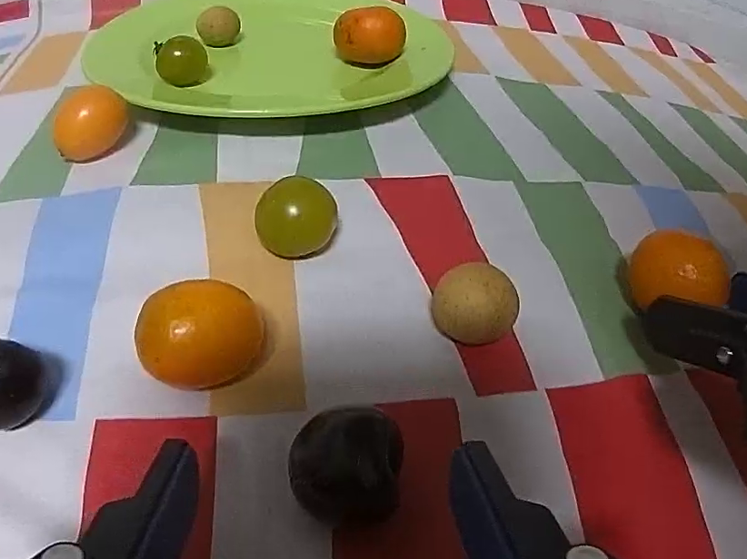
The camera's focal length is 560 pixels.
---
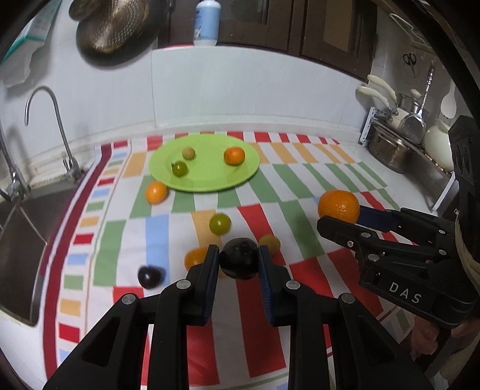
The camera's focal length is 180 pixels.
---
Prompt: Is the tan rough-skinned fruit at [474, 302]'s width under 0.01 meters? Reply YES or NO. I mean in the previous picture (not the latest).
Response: NO.

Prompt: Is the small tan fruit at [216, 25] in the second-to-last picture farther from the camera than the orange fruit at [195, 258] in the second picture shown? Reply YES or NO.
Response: YES.

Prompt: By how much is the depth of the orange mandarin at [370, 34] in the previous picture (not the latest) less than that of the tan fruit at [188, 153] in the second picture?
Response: 0.07 meters.

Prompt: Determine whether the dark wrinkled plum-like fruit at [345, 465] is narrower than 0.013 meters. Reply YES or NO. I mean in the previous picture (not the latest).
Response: NO.

